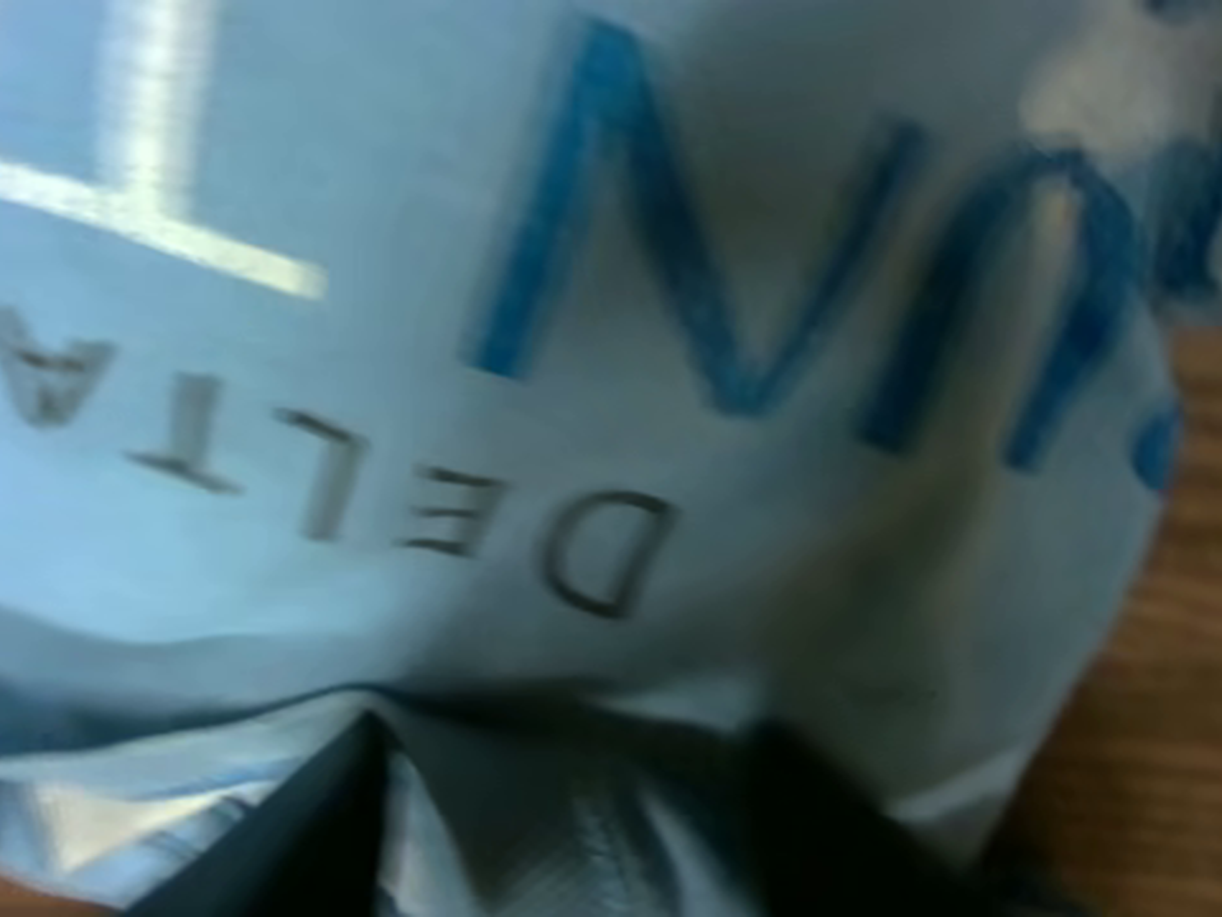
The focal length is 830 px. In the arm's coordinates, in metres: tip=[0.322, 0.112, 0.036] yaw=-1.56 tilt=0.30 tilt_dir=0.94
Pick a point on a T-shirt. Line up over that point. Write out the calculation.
T-shirt: at (423, 347)
Spot straight below the gripper: (622, 621)
Offset right in the picture ≈ -0.036 m
Offset up in the picture ≈ 0.040 m
Picture right, in the arm's axes = (cos(yaw), sin(yaw)) = (cos(-1.56), sin(-1.56)) = (0.011, -1.000)
Picture up, in the arm's axes = (-sin(yaw), cos(yaw)) = (1.000, 0.011)
Move = offset right × picture right + offset up × picture up = -0.036 × (0.011, -1.000) + 0.040 × (1.000, 0.011) = (0.040, 0.036) m
Target = tip + move = (0.322, 0.112) + (0.040, 0.036) = (0.362, 0.148) m
Distance to move = √(0.040² + 0.036²) = 0.054 m
Already lined up (within 0.02 m)? 0.054 ≥ 0.02, so no
